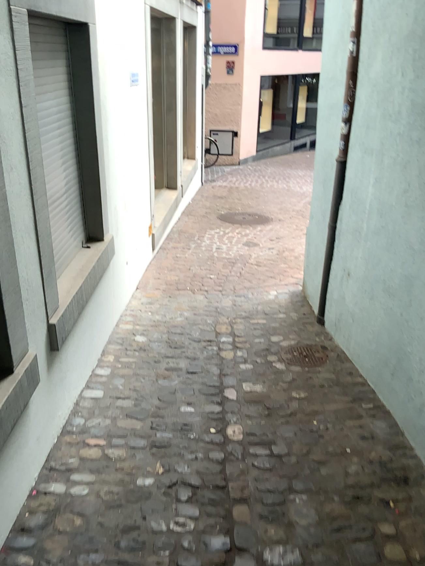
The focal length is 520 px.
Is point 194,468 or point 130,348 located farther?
point 130,348

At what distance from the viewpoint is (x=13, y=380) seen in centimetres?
178

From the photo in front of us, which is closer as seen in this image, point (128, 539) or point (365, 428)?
point (128, 539)

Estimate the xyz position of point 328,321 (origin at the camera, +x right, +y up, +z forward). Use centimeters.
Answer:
(78, -26, 351)

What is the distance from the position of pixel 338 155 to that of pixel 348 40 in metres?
0.65

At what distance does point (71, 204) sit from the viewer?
280cm

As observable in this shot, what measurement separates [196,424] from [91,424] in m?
0.50

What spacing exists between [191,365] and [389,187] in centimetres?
148

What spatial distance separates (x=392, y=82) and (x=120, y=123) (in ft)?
5.22

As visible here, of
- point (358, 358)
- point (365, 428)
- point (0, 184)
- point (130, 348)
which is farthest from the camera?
point (130, 348)

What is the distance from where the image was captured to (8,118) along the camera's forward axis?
1694 mm

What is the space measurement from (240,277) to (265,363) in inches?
60.3

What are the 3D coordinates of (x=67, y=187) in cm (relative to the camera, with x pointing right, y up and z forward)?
(-76, 50, 271)

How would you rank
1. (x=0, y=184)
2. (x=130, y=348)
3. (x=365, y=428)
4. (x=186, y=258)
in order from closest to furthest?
(x=0, y=184)
(x=365, y=428)
(x=130, y=348)
(x=186, y=258)

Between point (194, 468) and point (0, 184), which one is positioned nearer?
point (0, 184)

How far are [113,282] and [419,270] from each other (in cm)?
187

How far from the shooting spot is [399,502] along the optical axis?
2032 mm

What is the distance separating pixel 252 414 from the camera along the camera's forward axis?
8.54ft

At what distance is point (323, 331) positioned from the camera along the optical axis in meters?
3.52

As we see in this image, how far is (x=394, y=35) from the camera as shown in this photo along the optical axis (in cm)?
238

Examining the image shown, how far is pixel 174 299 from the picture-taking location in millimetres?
4086

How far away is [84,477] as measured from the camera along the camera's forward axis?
2.10m

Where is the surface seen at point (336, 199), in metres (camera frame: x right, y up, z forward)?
(0.80, 0.54, 3.37)
